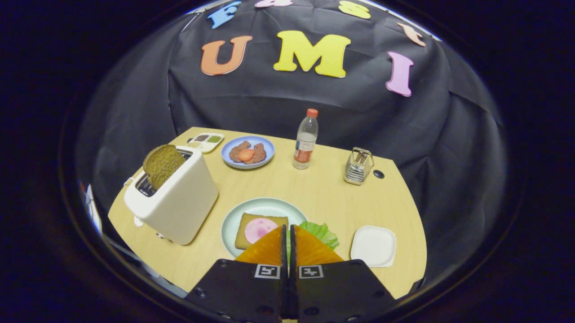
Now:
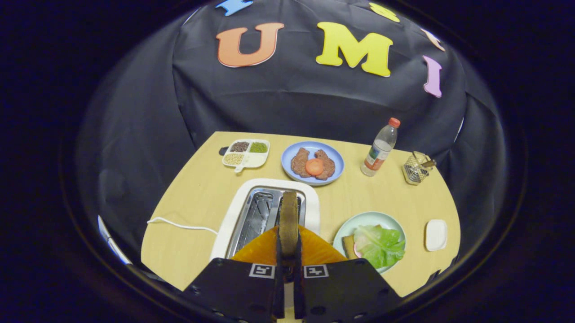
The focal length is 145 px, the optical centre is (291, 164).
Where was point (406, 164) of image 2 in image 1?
[348, 162]
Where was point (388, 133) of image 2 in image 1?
[306, 124]
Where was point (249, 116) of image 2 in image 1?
[219, 116]
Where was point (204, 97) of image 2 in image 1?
[188, 98]
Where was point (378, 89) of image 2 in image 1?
[331, 90]
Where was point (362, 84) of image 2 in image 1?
[315, 86]
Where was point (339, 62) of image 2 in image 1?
[294, 67]
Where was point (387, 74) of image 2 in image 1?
[342, 75]
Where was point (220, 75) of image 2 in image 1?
[201, 81]
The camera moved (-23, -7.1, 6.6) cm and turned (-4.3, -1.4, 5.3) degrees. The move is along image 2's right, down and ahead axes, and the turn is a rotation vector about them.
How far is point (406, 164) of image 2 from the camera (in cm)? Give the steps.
In image 1: (348, 162)
Lens distortion: too large to triangulate
Estimated depth ≈ 43.9 cm
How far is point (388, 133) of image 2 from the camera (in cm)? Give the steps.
In image 1: (306, 124)
Lens distortion: too large to triangulate
Estimated depth ≈ 33.3 cm
